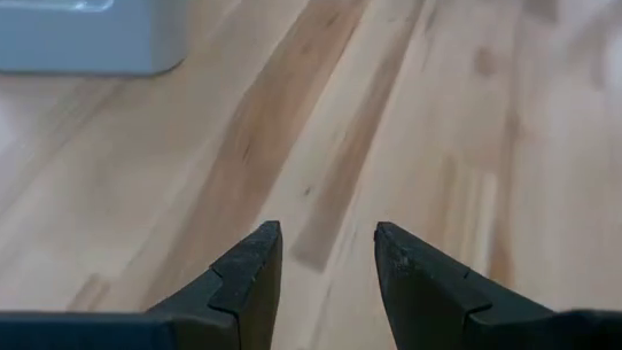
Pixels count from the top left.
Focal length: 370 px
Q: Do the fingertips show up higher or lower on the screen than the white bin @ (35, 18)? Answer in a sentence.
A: In the 2D image, the fingertips appear lower than the white bin @ (35, 18).
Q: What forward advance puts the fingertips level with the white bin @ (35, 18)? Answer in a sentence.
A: In the pointing direction, the distance still to close between the jaws and the white bin @ (35, 18) is 10.7 centimeters.
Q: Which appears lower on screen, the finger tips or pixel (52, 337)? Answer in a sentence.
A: Pixel (52, 337) is lower in the image.
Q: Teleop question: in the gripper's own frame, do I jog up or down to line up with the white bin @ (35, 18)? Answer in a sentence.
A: In the gripper's own frame, pointing straight at the white bin @ (35, 18) requires the gripper to move up.
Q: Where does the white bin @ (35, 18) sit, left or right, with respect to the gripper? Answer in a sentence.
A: To grasp the white bin @ (35, 18), the jaws have to slide left.
